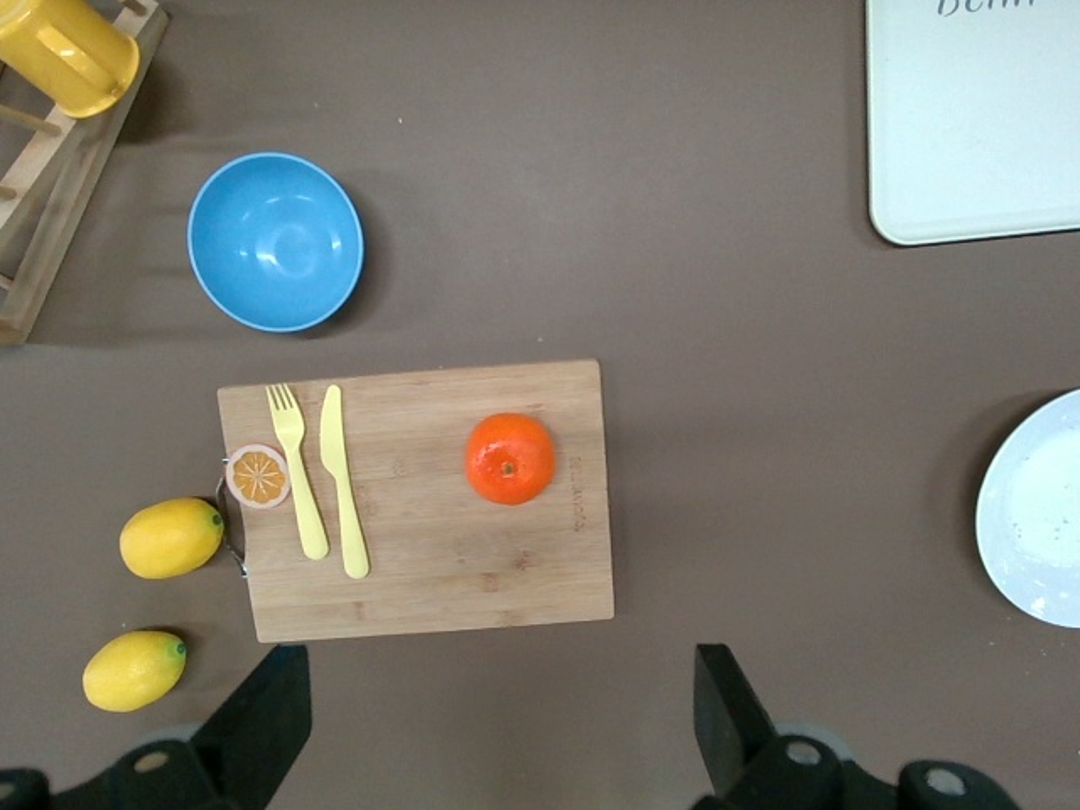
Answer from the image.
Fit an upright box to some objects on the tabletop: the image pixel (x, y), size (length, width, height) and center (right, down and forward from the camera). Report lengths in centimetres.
1. blue bowl: [274, 240], [13.2, 12.6, 4.9], [-20.7, -13.0, 53.1] cm
2. yellow lemon: [171, 537], [7.4, 6.0, 5.4], [-31.2, 11.0, 56.6] cm

